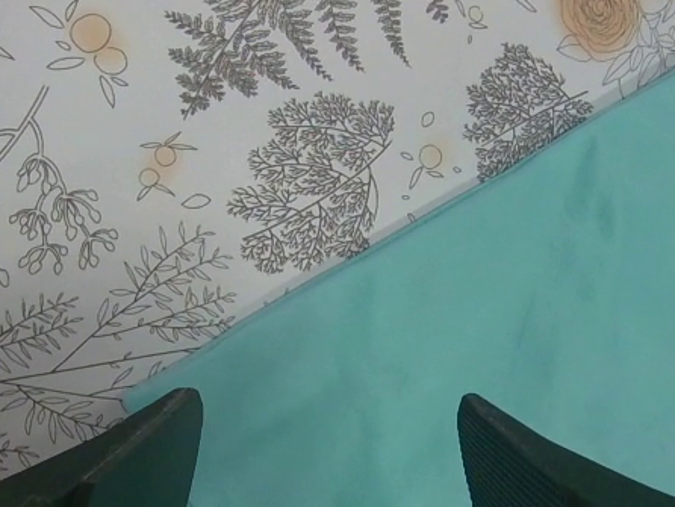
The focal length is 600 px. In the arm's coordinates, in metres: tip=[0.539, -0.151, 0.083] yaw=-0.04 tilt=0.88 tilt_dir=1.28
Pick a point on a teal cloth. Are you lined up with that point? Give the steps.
Teal cloth: at (625, 292)
Going straight down, the gripper lands at: (274, 377)
Offset right in the image ≈ 0.150 m
Offset up in the image ≈ 0.033 m
Image right, in the arm's axes = (cos(yaw), sin(yaw)) = (cos(-0.04), sin(-0.04)) = (0.999, -0.040)
Image up, in the arm's axes = (-sin(yaw), cos(yaw)) = (0.040, 0.999)
Move = offset right * image right + offset up * image up = 0.150 * (0.999, -0.040) + 0.033 * (0.040, 0.999) = (0.151, 0.027) m
Target = tip + move = (0.539, -0.151) + (0.151, 0.027) = (0.690, -0.124) m
Length of the move = sqrt(0.151^2 + 0.027^2) = 0.153 m
Lined up (within 0.02 m)? 0.153 >= 0.02, so no
